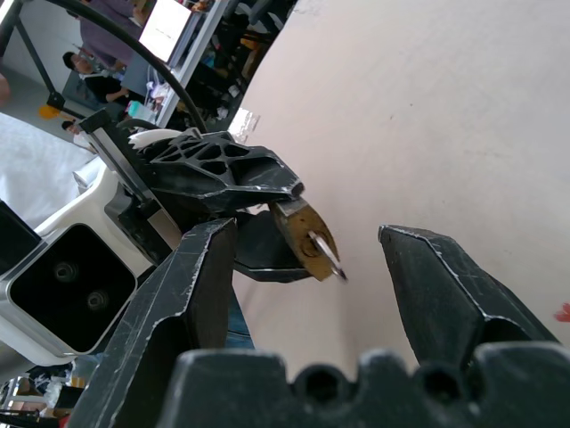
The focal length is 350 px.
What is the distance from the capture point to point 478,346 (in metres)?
0.062

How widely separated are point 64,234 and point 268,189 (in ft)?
0.244

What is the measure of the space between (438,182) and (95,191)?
175 millimetres

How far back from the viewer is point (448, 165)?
200 mm

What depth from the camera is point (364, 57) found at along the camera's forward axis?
325 mm

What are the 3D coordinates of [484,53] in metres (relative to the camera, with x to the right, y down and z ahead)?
(0.123, -0.097, 0.210)

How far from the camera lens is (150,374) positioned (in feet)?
0.204

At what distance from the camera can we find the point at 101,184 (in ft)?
0.448

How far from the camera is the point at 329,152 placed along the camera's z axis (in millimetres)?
309

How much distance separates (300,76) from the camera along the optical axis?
43.8 centimetres

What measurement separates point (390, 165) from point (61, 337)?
0.206 meters

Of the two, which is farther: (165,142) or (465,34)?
(465,34)

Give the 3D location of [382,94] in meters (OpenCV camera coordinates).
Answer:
(0.081, -0.096, 0.279)

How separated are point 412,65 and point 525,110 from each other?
0.109 metres

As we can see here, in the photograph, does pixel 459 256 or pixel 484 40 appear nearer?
pixel 459 256

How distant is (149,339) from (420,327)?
0.192 ft

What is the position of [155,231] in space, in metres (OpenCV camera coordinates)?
(-0.049, 0.007, 0.136)

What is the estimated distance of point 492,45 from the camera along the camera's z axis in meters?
0.208

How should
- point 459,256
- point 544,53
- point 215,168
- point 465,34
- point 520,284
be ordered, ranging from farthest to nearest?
point 465,34 → point 544,53 → point 520,284 → point 215,168 → point 459,256

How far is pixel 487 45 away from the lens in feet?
0.690

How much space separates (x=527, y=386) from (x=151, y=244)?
124mm

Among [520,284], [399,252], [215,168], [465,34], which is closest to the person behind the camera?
[399,252]

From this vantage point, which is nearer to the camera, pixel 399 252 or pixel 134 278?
pixel 399 252
